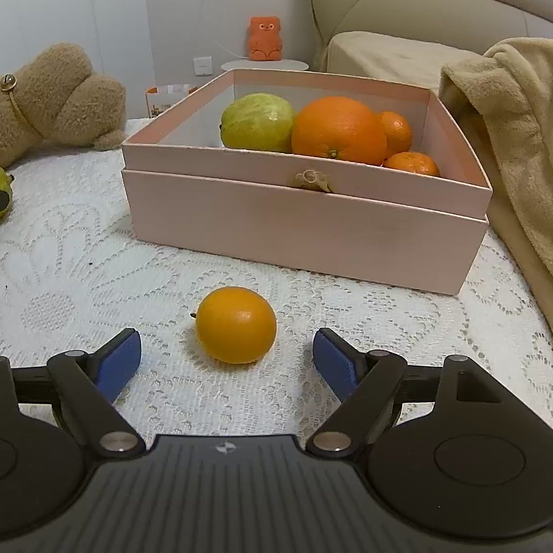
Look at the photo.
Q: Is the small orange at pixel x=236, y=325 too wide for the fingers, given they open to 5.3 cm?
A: no
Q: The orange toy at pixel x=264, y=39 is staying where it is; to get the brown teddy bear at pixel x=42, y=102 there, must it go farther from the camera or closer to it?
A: farther
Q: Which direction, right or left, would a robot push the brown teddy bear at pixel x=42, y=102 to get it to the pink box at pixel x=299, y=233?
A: right
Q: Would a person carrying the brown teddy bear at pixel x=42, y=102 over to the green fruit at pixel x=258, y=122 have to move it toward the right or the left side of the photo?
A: right
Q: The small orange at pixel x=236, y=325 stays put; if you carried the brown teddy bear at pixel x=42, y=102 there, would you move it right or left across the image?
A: right
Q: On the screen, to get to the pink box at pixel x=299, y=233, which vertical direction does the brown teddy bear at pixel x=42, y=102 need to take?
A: down
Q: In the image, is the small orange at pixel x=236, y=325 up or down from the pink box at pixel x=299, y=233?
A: down
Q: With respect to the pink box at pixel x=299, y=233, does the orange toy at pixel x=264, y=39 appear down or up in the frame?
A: up
